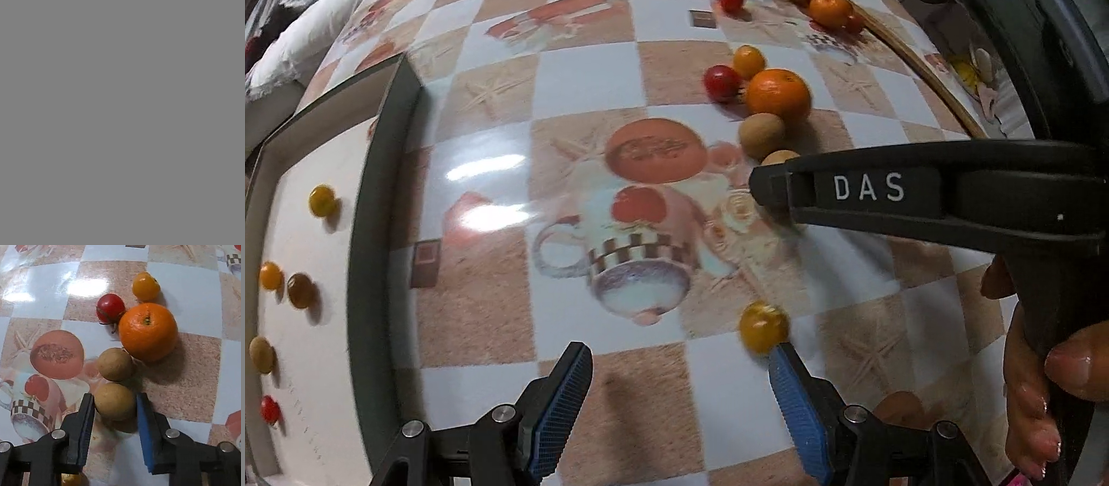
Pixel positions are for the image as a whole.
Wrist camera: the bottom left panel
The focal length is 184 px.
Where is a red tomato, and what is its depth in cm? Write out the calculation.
Pixel: (110, 307)
Endpoints: (110, 293), (110, 324)
Apparent span = 324 - 293 = 31 px
Physical span: about 2.3 cm
Distance from the camera = focal length * physical span / apparent span = 184 * 2.3 / 31 = 13.7 cm
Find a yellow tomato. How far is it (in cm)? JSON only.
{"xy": [145, 286], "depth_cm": 12.6}
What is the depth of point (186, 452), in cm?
6.4
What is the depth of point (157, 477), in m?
0.113
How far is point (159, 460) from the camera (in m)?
0.066
